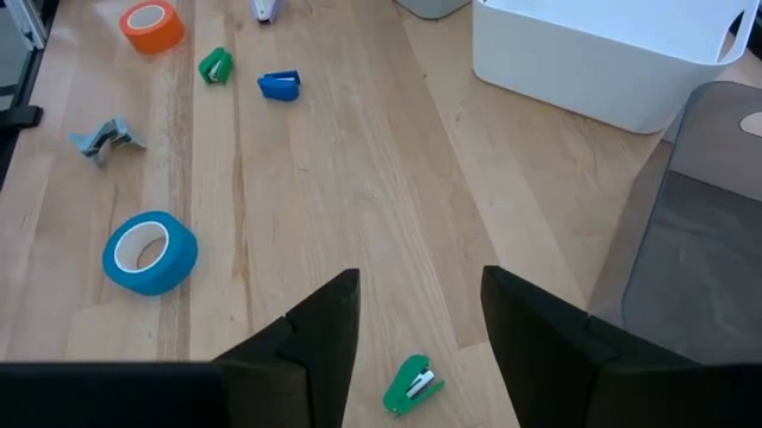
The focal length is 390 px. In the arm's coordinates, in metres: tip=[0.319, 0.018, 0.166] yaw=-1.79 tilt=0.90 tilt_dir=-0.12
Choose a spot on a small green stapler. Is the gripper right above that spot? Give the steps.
Small green stapler: at (410, 383)
Where the gripper would land: (431, 370)
Gap right in the picture ≈ -0.014 m
Gap up in the picture ≈ -0.008 m
Picture right, in the arm's axes = (cos(yaw), sin(yaw)) = (cos(-1.79), sin(-1.79)) = (-0.217, -0.976)
Picture up, in the arm's axes = (-sin(yaw), cos(yaw)) = (0.976, -0.217)
Move = gap right · picture right + gap up · picture up = -0.014 · (-0.217, -0.976) + (-0.008) · (0.976, -0.217) = (-0.005, 0.015) m
New position = tip + move = (0.319, 0.018) + (-0.005, 0.015) = (0.314, 0.033) m
Length of the move = √((-0.005)² + 0.015²) = 0.016 m
Lined up (within 0.02 m)? 0.016 < 0.02, so yes
